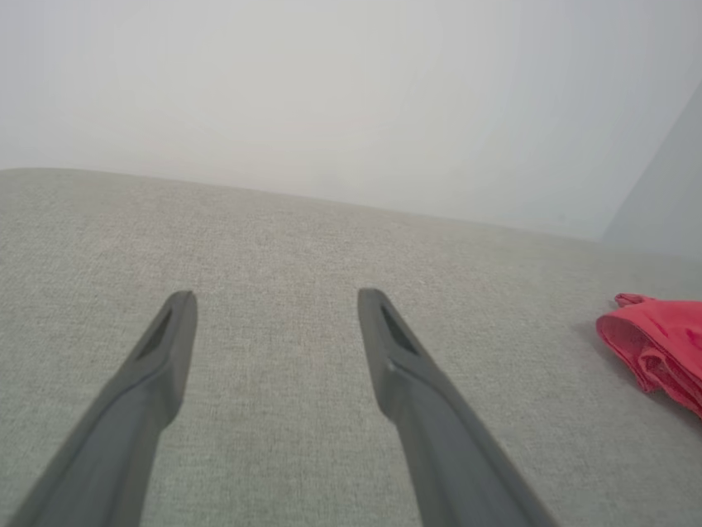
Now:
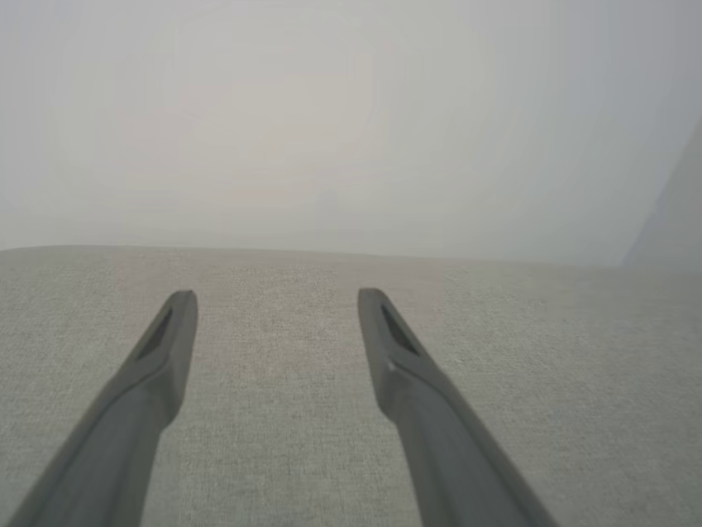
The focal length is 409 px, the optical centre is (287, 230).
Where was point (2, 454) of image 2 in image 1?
[33, 308]
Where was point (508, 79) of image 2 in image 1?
[504, 56]
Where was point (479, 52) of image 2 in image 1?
[479, 27]
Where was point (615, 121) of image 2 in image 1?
[600, 107]
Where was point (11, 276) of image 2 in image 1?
[33, 186]
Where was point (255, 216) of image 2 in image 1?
[255, 166]
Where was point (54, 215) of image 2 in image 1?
[66, 147]
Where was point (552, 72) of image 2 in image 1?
[546, 54]
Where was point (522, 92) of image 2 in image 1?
[515, 70]
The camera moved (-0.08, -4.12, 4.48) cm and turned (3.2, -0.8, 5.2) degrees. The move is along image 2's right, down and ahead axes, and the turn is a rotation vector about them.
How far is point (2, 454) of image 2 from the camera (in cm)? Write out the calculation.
In image 1: (33, 308)
Lens distortion: too large to triangulate
Depth by eye ≈ 20.8 cm
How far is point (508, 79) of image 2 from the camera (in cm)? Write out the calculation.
In image 1: (504, 56)
Lens distortion: small
With the camera's turn undone = (504, 56) rotated by (-3.2, 0.8, -5.2) degrees = (491, 63)
Disparity in x = 491 - 508 = -17 px
Pixels from centre = 491 - 287 = 204 px
Depth = (focal length * move right - pixels from centre * move ahead) / disparity = (409 * (-0.08) - 204 * 4.48) / (-17) = (-32.72 - 913.92) / (-17) = -946.64 / (-17) = 55.7 cm
